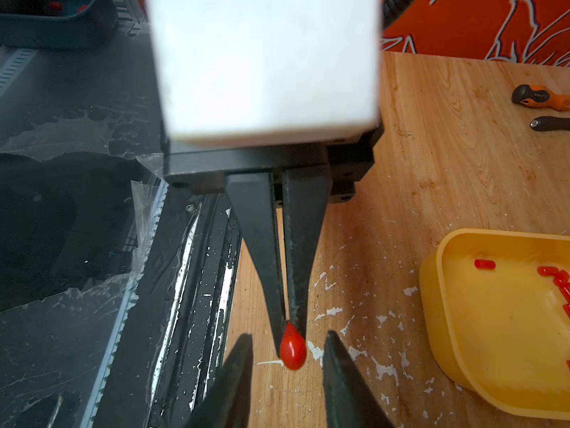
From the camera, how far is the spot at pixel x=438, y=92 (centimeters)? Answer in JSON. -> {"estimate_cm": 47.9}
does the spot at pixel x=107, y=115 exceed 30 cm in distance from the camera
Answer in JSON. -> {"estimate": true}
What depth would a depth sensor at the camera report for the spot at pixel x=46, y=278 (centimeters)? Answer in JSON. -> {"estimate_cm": 30.9}
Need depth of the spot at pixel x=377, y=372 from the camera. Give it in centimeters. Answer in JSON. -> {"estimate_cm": 27.8}
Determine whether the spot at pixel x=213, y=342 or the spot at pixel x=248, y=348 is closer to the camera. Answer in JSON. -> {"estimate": "spot at pixel x=248, y=348"}
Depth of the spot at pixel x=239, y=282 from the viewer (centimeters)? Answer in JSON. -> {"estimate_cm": 31.4}
